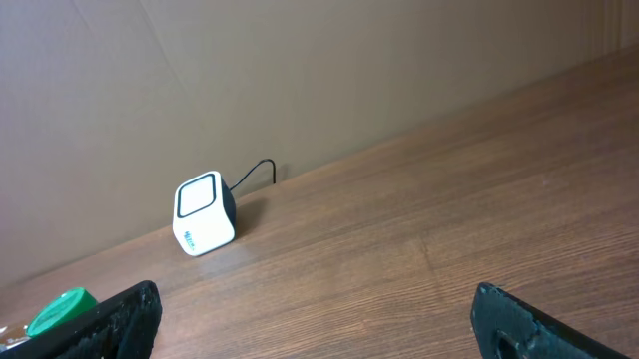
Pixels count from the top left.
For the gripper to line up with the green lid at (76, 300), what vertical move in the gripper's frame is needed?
down: 8.5 inches
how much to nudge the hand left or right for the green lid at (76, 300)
left: 11.1 inches
